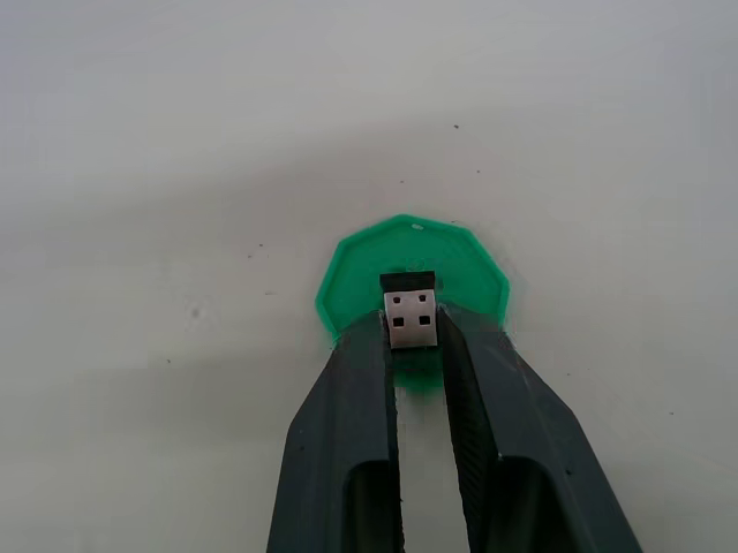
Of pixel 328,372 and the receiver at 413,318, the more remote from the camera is the receiver at 413,318.
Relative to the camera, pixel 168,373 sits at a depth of 115 millimetres.
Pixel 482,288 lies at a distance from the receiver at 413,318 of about 24 millimetres.
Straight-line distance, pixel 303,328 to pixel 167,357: 37 millimetres.
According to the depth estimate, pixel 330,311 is 114 millimetres from the camera.
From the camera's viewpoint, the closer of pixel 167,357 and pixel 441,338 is pixel 441,338.
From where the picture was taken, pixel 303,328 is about 114 millimetres away.
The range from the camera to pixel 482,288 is 114 millimetres.
